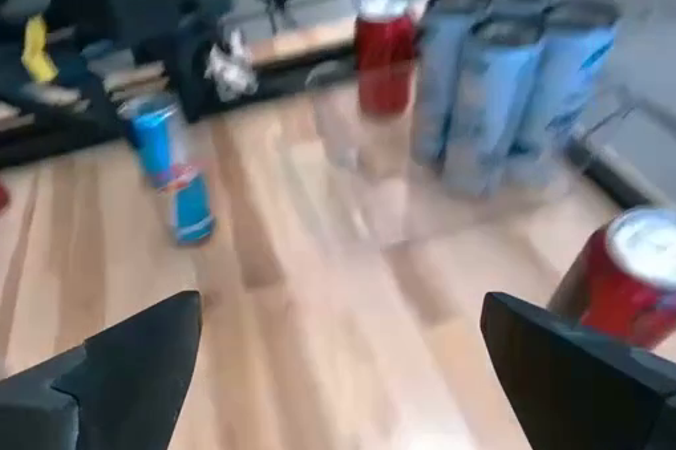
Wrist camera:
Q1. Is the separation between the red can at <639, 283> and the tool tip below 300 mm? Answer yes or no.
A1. Yes

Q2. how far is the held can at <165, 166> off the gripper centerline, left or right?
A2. Left 132 mm

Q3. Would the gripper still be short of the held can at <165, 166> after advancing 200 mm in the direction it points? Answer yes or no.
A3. Yes

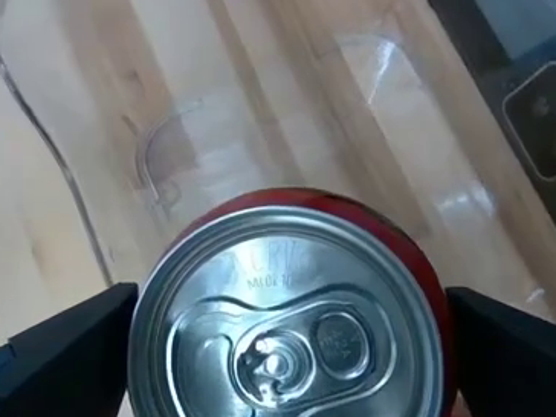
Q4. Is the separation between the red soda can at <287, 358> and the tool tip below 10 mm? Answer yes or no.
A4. No

